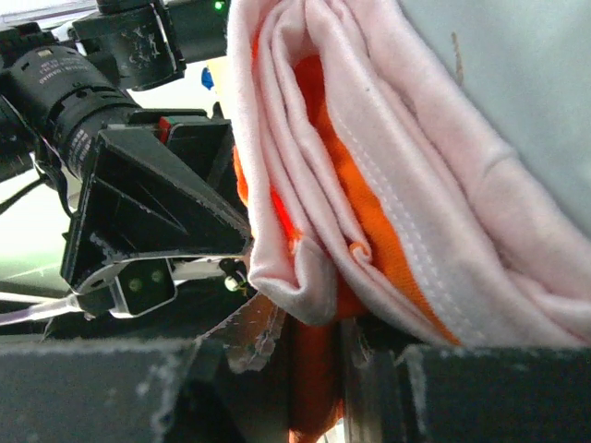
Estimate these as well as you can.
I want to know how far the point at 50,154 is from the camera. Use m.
0.262 m
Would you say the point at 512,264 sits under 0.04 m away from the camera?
nope
